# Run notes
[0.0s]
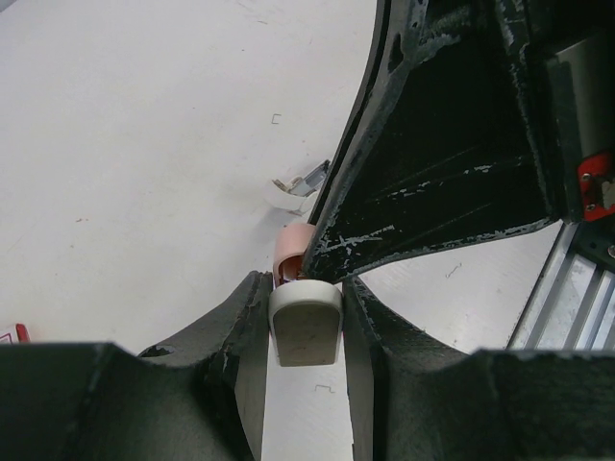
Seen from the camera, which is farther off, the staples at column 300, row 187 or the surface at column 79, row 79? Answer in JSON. {"answer": "surface at column 79, row 79"}
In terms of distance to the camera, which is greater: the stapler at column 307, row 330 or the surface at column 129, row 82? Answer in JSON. {"answer": "surface at column 129, row 82"}
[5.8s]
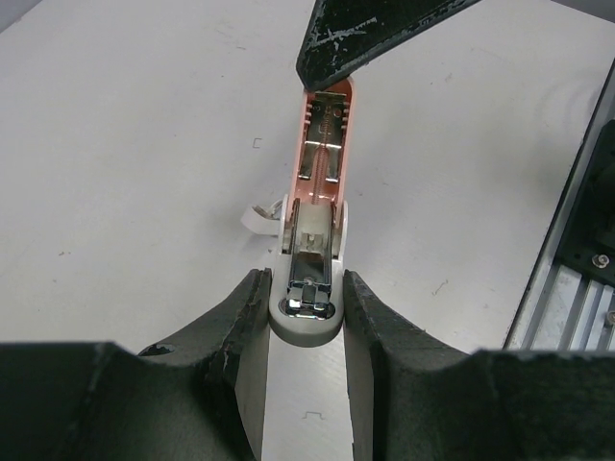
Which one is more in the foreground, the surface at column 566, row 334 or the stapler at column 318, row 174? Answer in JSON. {"answer": "stapler at column 318, row 174"}
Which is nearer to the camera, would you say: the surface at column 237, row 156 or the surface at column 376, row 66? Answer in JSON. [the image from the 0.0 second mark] {"answer": "surface at column 376, row 66"}
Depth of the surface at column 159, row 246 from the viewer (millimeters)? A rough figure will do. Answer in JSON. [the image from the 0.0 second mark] {"answer_mm": 369}
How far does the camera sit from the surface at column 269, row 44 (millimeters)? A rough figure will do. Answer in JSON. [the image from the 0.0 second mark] {"answer_mm": 457}
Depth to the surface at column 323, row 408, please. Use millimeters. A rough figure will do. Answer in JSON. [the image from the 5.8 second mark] {"answer_mm": 322}
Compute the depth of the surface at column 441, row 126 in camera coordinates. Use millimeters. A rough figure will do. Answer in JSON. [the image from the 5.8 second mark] {"answer_mm": 430}
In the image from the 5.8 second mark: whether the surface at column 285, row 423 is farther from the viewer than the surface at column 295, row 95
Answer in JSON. {"answer": false}
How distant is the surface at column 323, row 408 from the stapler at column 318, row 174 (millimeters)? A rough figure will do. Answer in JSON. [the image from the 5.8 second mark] {"answer_mm": 241}
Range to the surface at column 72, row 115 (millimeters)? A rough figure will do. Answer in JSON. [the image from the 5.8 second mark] {"answer_mm": 437}
